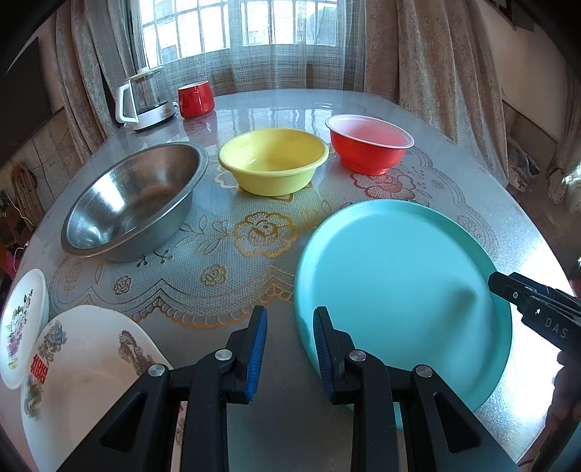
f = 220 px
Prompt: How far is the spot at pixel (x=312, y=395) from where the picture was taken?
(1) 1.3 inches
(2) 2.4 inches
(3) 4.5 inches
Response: (3)

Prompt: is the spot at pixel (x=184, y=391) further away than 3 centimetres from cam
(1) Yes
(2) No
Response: (1)

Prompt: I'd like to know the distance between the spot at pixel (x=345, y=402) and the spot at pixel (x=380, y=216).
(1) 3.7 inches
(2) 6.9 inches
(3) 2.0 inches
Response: (2)

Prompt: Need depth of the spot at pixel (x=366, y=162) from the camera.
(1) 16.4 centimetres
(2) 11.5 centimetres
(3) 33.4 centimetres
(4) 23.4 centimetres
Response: (4)

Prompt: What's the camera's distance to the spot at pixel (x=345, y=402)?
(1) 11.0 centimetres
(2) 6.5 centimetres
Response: (2)

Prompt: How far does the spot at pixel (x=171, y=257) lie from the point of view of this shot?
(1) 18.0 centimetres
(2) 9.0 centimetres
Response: (1)

